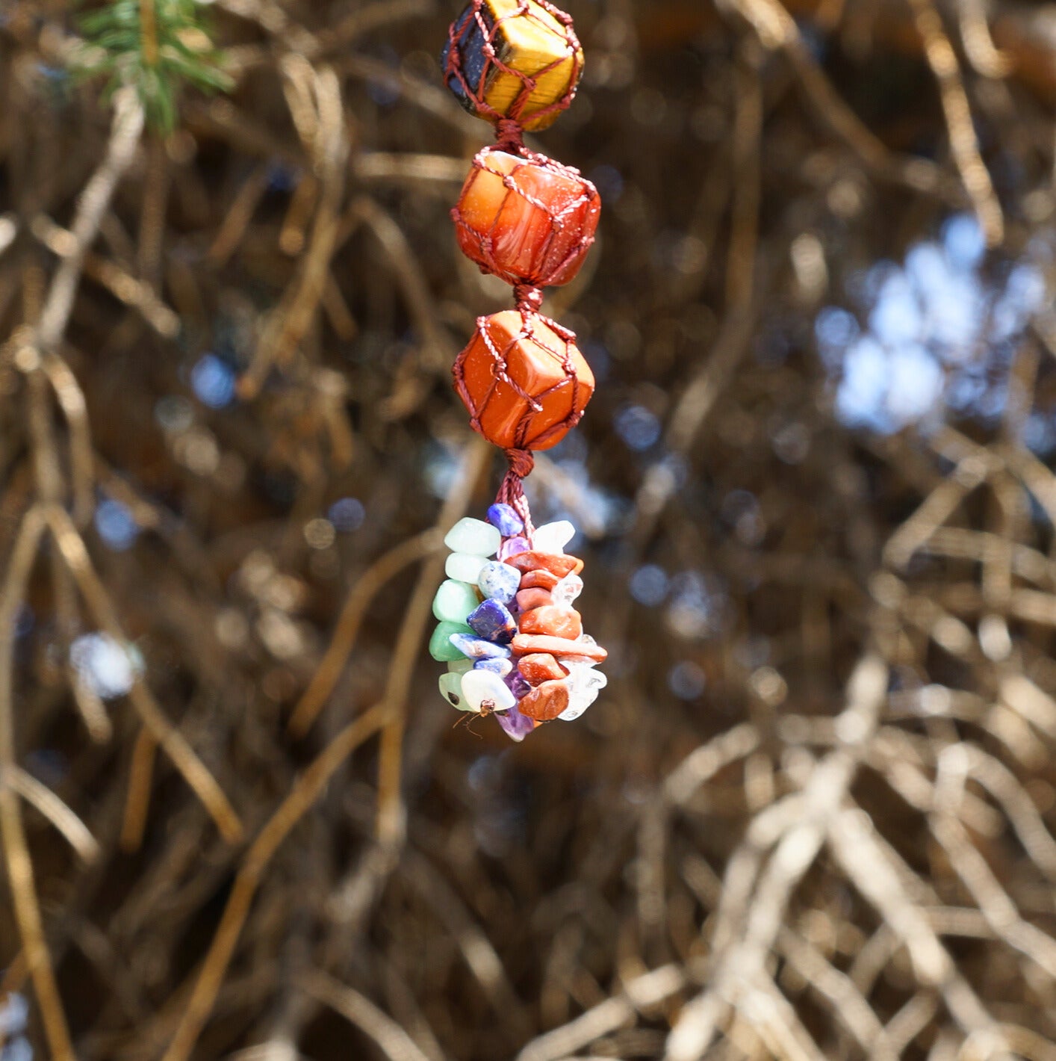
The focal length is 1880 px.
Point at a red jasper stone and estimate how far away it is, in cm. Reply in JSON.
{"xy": [526, 219], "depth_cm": 29.6}
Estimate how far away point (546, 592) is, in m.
0.289
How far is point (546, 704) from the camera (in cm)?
28.1
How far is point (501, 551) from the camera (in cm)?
29.5
